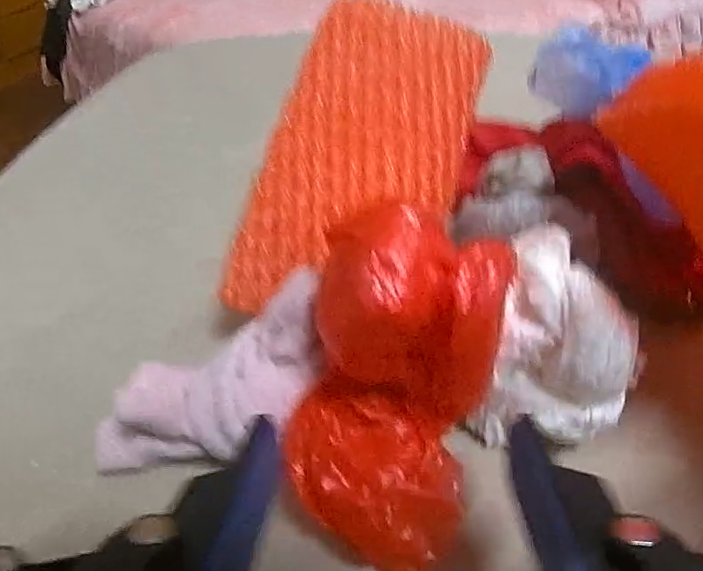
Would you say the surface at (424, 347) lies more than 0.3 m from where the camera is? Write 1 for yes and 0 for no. 0
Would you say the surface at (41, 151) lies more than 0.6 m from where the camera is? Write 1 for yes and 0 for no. 0
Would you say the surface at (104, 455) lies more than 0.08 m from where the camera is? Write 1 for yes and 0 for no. 1
